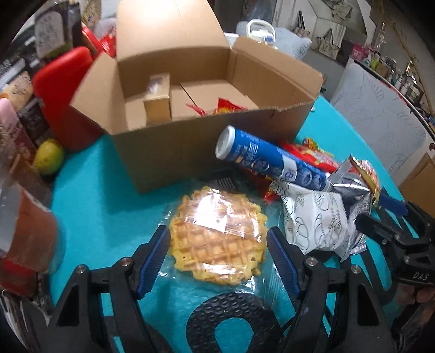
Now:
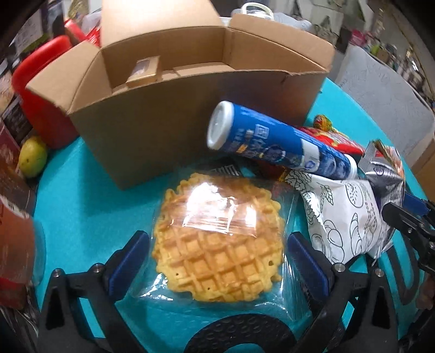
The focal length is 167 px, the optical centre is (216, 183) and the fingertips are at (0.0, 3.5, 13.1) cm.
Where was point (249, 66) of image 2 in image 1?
[249, 89]
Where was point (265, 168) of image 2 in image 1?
[256, 178]
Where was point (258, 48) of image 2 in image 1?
[258, 71]
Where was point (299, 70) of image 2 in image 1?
[288, 102]
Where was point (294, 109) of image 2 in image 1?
[285, 130]
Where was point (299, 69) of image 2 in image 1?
[289, 100]
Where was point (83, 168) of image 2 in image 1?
[102, 171]
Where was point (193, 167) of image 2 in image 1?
[201, 176]
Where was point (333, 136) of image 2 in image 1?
[318, 155]
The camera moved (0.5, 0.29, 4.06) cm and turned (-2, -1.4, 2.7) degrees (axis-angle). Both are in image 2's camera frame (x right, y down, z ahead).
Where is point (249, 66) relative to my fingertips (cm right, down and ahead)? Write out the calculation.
Match in image 1: (249, 89)
Lens distortion: too large to triangulate
Depth ≈ 23.1 cm
Right of the camera ≈ 5.7 cm
Down from the camera ≈ -20.3 cm
Offset = (right, down, depth) - fingertips = (5.7, -20.3, 23.1) - (0.0, 3.5, 13.1) = (5.7, -23.8, 10.0) cm
Would the fingertips close on that exact spot? no
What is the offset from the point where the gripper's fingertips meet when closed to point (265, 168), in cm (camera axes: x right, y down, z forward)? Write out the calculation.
Match in image 1: (256, 178)
Lens distortion: small
With the camera's turn undone = (256, 178) rotated by (2, 1.4, -2.7) degrees = (260, 170)
Parallax in x = 260 - 265 = -5 px, too small to triangulate
Depth ≈ 13.6 cm
Right of the camera = (x - centre x) · depth / focal length = (265 - 216) · 13.6 / 167 = 4.0 cm
Down from the camera = (y - centre y) · depth / focal length = (168 - 183) · 13.6 / 167 = -1.2 cm
Offset = (right, down, depth) - fingertips = (4.0, -1.2, 13.6) - (0.0, 3.5, 13.1) = (4.0, -4.7, 0.5) cm
Would the fingertips close on that exact spot? no
